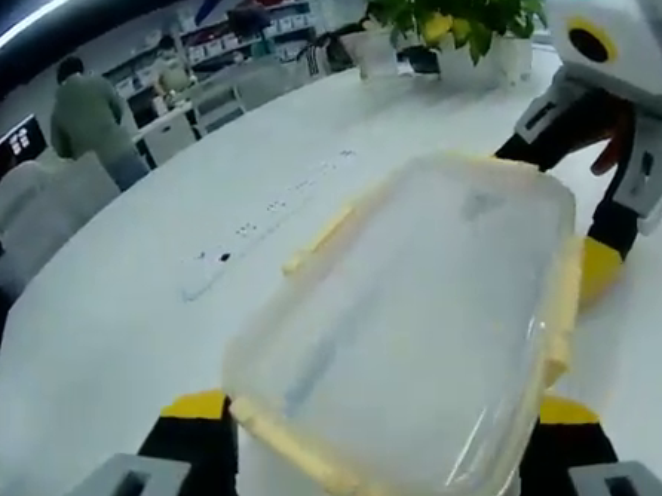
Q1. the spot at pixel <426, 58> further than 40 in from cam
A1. nope

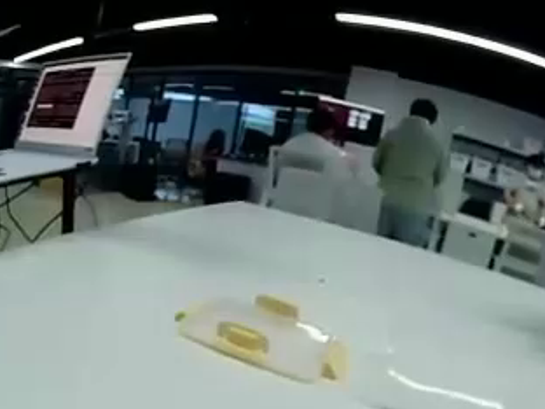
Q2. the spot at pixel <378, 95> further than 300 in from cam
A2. nope

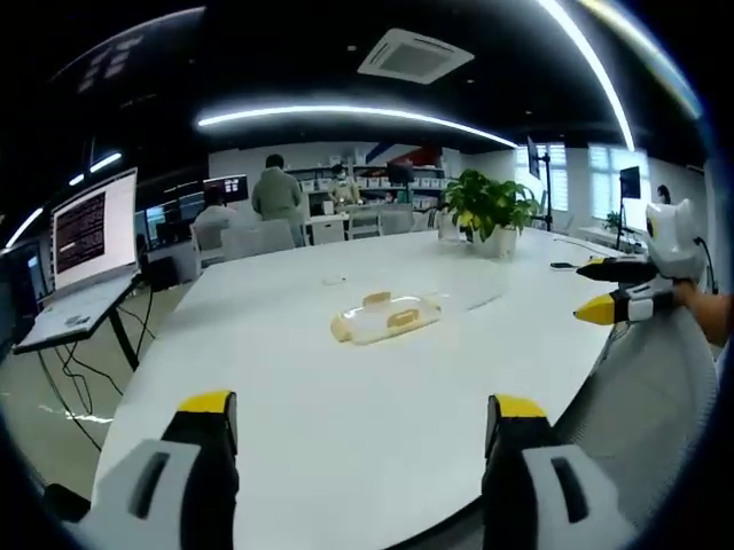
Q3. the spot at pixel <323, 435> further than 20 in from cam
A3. nope

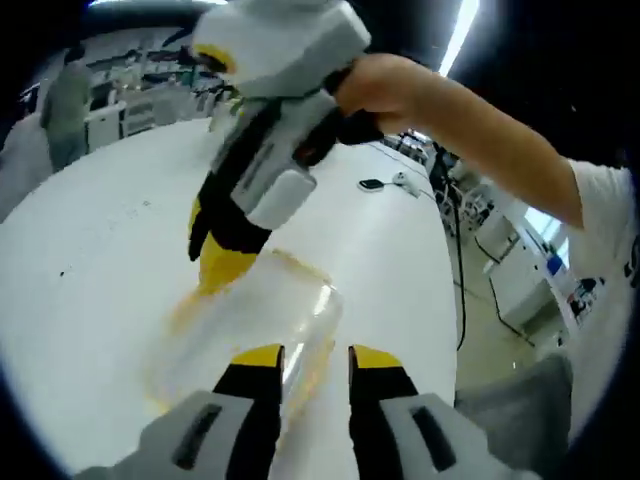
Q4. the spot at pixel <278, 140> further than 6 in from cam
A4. nope

